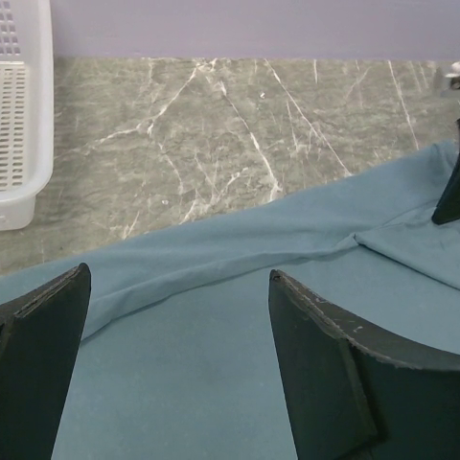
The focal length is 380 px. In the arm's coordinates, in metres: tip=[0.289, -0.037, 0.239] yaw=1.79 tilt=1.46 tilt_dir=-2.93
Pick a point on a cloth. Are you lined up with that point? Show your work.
Cloth: at (178, 380)
Where the gripper would land if lowered straight down: (151, 386)
Offset right in the picture: about 0.024 m
Offset up in the picture: about 0.006 m
Picture right, in the arm's axes = (cos(yaw), sin(yaw)) = (cos(1.79), sin(1.79)) = (-0.217, 0.976)
Picture up, in the arm's axes = (-sin(yaw), cos(yaw)) = (-0.976, -0.217)
Move = offset right * picture right + offset up * picture up = 0.024 * (-0.217, 0.976) + 0.006 * (-0.976, -0.217) = (-0.011, 0.022) m
Goal = tip + move = (0.289, -0.037) + (-0.011, 0.022) = (0.278, -0.015) m
Distance to move = sqrt((-0.011)^2 + 0.022^2) = 0.025 m
Lined up (within 0.02 m)? 0.025 >= 0.02, so no
